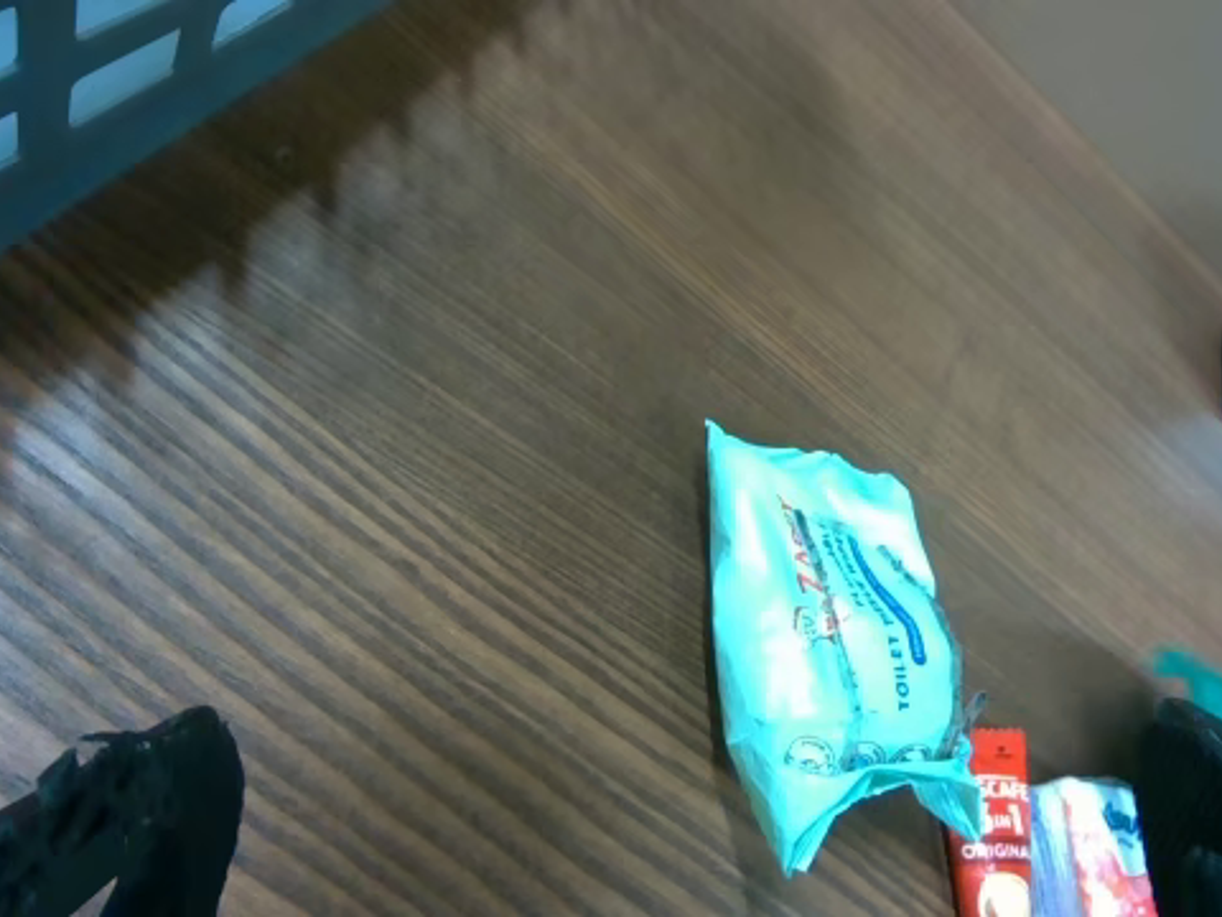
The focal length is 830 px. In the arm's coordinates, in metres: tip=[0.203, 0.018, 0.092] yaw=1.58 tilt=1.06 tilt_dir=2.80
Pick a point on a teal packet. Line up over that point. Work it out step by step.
Teal packet: at (838, 653)
Where the gripper would land: (435, 824)
Error right in the picture ≈ 0.083 m
Error up in the picture ≈ 0.041 m
Picture right, in the arm's axes = (cos(yaw), sin(yaw)) = (cos(1.58), sin(1.58)) = (-0.009, 1.000)
Picture up, in the arm's axes = (-sin(yaw), cos(yaw)) = (-1.000, -0.009)
Move = error right × picture right + error up × picture up = 0.083 × (-0.009, 1.000) + 0.041 × (-1.000, -0.009) = (-0.042, 0.083) m
Goal = tip + move = (0.203, 0.018) + (-0.042, 0.083) = (0.161, 0.101) m
Distance to move = √((-0.042)² + 0.083²) = 0.093 m
Lined up before the move (within 0.02 m)? 0.093 ≥ 0.02, so no
